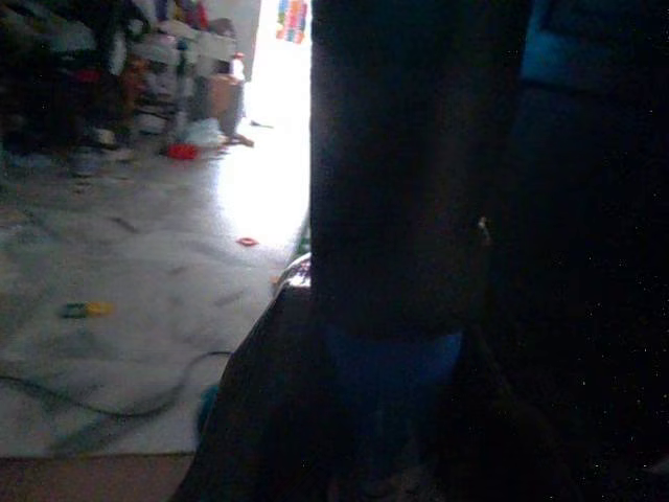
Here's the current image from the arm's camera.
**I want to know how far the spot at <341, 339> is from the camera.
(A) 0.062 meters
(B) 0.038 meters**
A

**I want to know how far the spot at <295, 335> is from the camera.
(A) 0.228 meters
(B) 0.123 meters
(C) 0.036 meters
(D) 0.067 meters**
D

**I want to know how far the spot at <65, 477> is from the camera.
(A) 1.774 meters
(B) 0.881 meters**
B

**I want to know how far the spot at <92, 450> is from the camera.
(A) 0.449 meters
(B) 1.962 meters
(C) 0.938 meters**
C

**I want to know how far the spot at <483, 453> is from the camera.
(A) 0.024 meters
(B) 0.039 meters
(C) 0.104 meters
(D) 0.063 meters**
D

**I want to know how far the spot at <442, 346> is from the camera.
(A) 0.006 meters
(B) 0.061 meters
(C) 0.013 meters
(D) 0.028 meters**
B

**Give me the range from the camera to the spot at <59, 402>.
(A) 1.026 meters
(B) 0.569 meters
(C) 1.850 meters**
A

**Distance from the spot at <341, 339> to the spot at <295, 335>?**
0.009 meters

